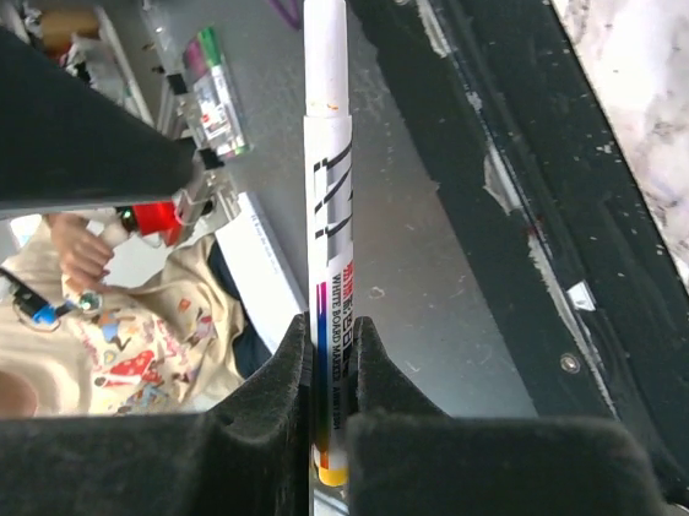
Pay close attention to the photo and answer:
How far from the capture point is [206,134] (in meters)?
0.661

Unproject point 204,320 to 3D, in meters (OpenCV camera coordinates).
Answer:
(-0.267, 0.120, 0.928)

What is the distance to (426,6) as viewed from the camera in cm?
27.4

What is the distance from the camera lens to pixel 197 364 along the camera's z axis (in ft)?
2.992

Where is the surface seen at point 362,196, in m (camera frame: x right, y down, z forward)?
(0.015, -0.051, 0.400)

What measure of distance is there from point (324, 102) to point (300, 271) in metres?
0.480

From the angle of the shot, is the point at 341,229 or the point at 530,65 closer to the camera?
the point at 341,229

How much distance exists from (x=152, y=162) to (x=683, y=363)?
0.242 meters

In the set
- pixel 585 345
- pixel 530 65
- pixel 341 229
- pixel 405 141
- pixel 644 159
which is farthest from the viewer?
pixel 405 141

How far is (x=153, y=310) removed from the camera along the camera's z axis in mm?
912

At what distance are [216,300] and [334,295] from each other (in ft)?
2.771

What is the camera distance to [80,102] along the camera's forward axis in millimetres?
119

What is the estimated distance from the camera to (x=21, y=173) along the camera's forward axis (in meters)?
0.110

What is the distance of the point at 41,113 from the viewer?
115 mm

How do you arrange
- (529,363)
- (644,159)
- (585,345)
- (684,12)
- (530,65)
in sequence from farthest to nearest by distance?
(529,363)
(585,345)
(530,65)
(644,159)
(684,12)

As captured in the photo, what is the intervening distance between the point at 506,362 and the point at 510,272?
0.068 m

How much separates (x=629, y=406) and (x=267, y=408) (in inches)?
9.73

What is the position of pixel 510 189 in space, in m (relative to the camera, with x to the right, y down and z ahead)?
(0.095, -0.039, 0.270)

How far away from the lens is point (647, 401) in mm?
242

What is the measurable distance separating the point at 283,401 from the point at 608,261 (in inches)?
8.27

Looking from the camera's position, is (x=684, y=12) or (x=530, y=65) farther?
(x=530, y=65)

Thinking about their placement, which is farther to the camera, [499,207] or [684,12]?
[499,207]

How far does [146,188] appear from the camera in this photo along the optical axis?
0.118m
